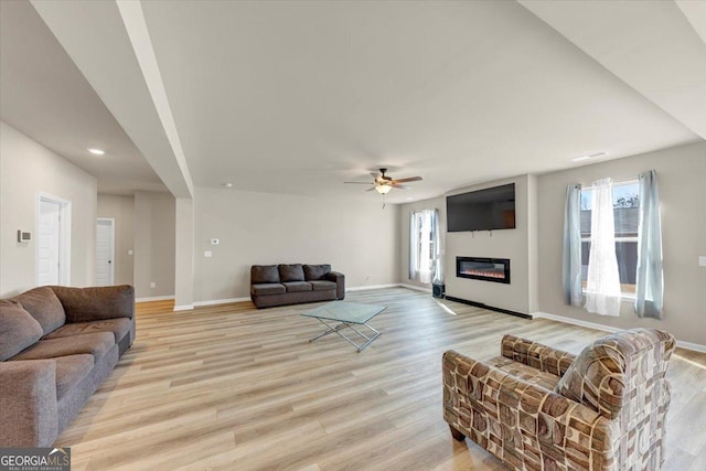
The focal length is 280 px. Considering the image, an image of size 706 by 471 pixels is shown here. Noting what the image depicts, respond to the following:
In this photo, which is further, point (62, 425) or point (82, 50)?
point (62, 425)

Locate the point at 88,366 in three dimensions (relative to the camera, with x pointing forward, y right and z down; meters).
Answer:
(2.16, -2.07, 1.03)

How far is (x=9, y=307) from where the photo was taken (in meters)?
2.34

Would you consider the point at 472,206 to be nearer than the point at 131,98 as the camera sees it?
No

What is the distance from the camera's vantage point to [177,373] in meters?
2.88

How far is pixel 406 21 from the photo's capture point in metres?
1.56

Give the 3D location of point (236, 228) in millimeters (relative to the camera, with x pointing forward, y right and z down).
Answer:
(6508, -2750, -156)

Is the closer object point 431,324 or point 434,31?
point 434,31

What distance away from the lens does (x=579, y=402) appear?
1341 mm

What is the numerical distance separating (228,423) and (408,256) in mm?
6859

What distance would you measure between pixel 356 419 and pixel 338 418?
5.8 inches

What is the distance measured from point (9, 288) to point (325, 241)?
18.1ft

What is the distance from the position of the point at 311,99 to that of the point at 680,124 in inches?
150

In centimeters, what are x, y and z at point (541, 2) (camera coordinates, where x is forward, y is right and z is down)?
(126, 86, -107)

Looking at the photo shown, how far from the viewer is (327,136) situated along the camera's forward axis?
128 inches

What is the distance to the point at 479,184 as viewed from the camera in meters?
5.93

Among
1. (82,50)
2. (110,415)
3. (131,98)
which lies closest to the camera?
(82,50)

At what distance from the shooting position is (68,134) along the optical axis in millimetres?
3180

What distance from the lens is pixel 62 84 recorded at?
218cm

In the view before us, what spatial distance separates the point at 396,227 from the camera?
8.71m

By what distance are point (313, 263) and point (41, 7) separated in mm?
6535

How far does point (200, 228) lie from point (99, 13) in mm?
5638

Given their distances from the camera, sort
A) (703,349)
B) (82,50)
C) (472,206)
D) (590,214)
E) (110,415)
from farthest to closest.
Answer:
(472,206) > (590,214) > (703,349) > (110,415) > (82,50)
